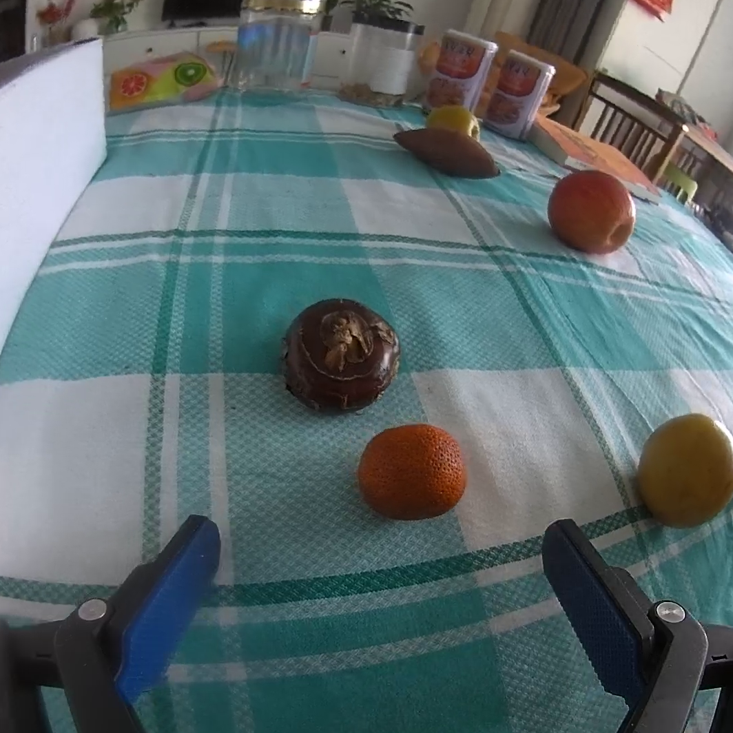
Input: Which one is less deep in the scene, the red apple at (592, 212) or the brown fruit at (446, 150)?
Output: The red apple.
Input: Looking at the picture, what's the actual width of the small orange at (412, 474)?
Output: 3.1 cm.
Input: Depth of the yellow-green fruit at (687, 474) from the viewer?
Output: 13.2 cm.
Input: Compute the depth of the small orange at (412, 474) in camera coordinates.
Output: 11.4 cm.
